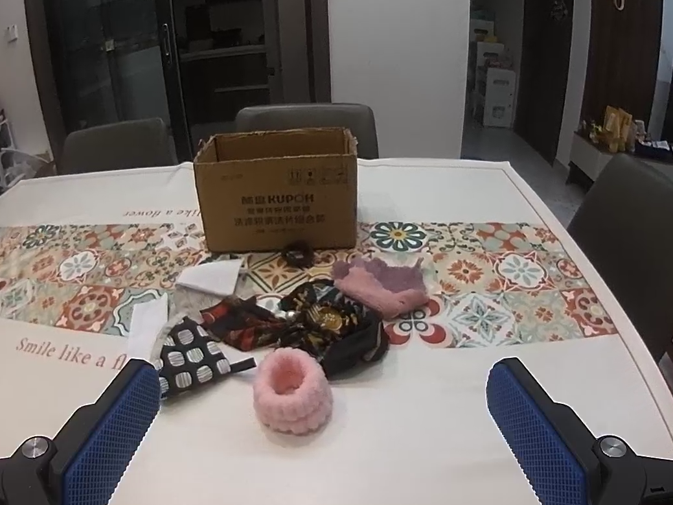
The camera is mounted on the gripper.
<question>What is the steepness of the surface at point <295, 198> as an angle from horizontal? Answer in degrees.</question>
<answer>88 degrees</answer>
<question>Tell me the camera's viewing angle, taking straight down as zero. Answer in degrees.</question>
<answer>56 degrees</answer>
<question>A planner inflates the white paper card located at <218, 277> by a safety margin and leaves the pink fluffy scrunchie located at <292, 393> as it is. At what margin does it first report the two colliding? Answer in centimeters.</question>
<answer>15.7 cm</answer>
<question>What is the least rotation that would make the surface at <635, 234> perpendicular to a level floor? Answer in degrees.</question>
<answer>27 degrees</answer>
